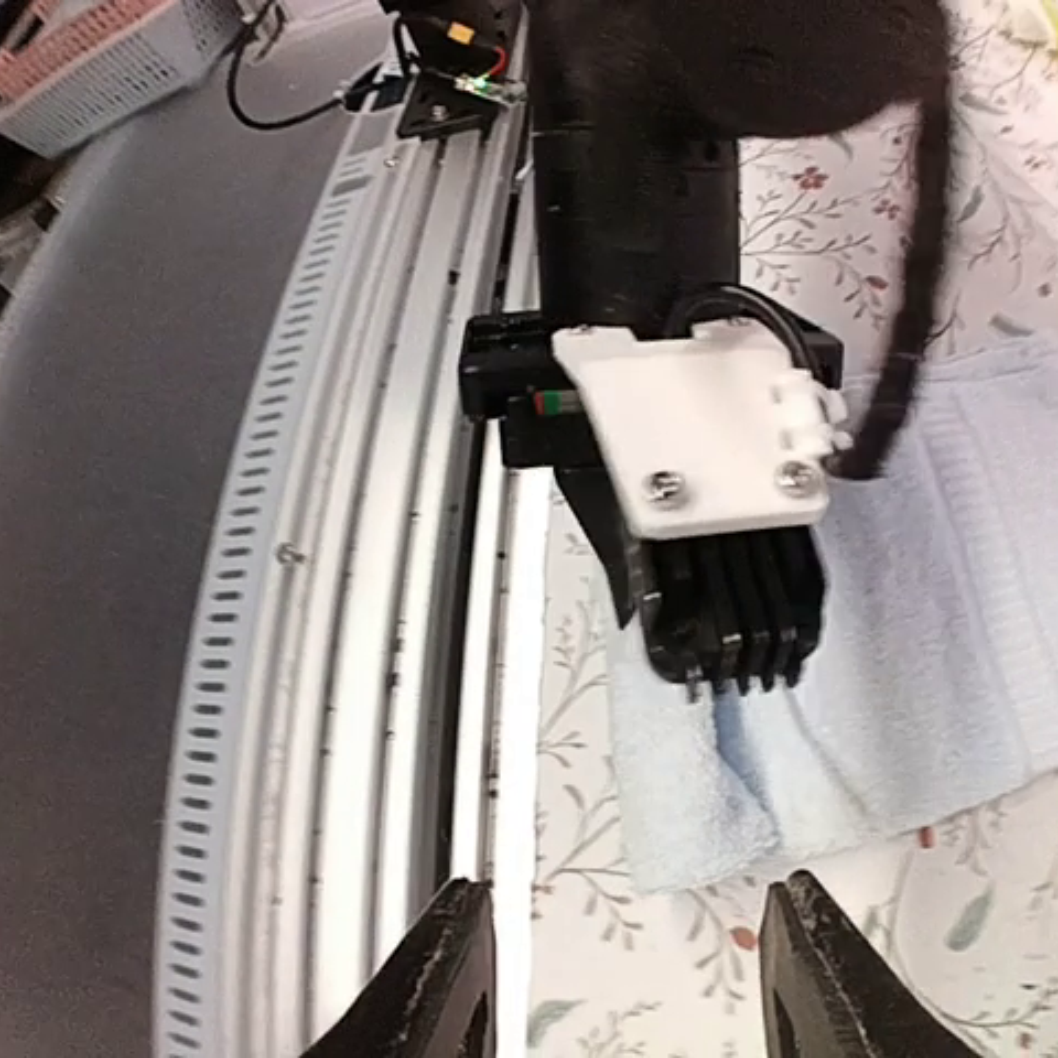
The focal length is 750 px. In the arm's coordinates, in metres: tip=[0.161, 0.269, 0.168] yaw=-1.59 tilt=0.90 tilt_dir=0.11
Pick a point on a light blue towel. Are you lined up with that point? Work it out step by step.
Light blue towel: pixel (1034, 616)
Where the gripper would land if lowered vertically: (704, 879)
Offset right in the image: about 0.129 m
Offset up in the image: about 0.083 m
Image right, in the arm's axes = (cos(yaw), sin(yaw)) = (cos(-1.59), sin(-1.59)) = (-0.019, -1.000)
Image up, in the arm's axes = (-sin(yaw), cos(yaw)) = (1.000, -0.019)
Move = offset right * image right + offset up * image up = 0.129 * (-0.019, -1.000) + 0.083 * (1.000, -0.019) = (0.081, -0.131) m
Goal = tip + move = (0.161, 0.269) + (0.081, -0.131) = (0.242, 0.138) m
Length of the move = sqrt(0.081^2 + (-0.131)^2) = 0.154 m
Lined up (within 0.02 m)? 0.154 >= 0.02, so no
